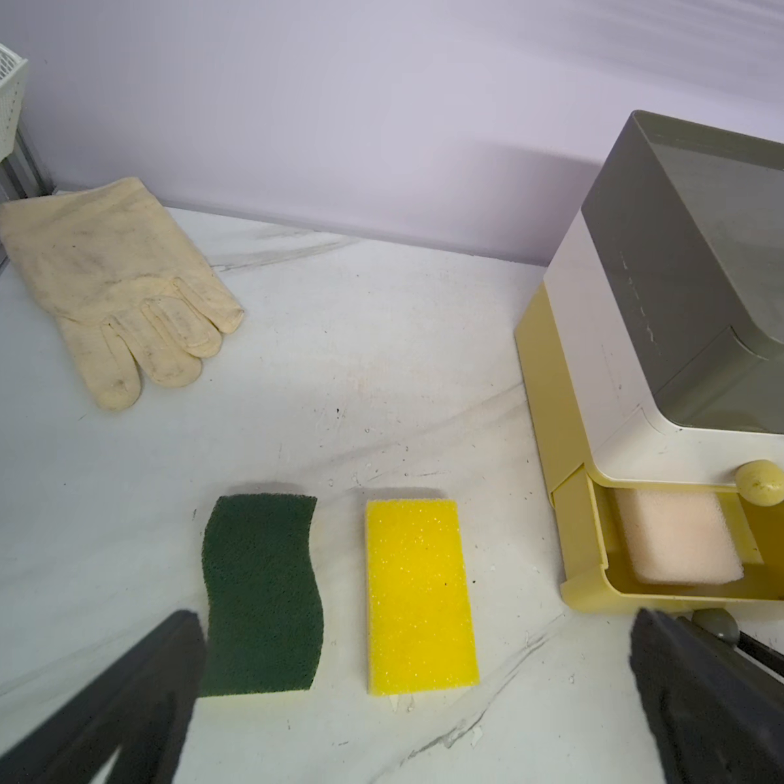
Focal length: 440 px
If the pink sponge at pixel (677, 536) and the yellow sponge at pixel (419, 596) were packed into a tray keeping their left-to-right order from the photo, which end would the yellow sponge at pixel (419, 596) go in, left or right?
left
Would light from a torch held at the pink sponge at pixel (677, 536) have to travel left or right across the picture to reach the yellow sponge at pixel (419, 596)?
left
